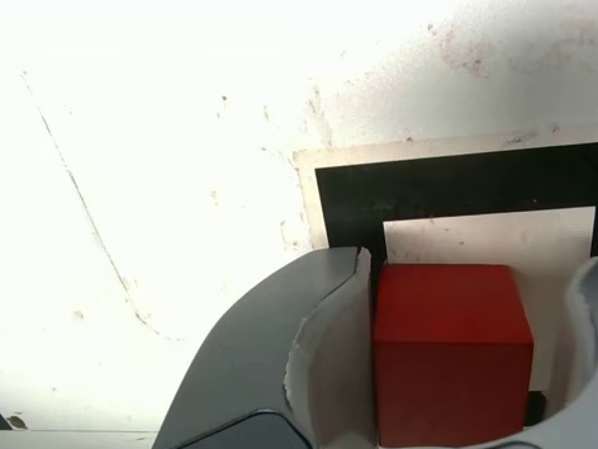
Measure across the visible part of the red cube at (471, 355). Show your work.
Real span ≈ 3.9 cm
Edges: (374, 355), (532, 355)
Apparent span = 532 − 374 = 158 px
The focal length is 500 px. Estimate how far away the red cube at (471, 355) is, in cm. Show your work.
Depth = focal length × real span ÷ apparent span = 500 × 3.9 ÷ 158 = 12.3 cm
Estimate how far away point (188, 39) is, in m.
0.130
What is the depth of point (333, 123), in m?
0.137
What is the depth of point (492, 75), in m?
0.126
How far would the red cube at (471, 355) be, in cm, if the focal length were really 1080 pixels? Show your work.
Depth = focal length × real span ÷ apparent span = 1080 × 3.9 ÷ 158 = 26.7 cm
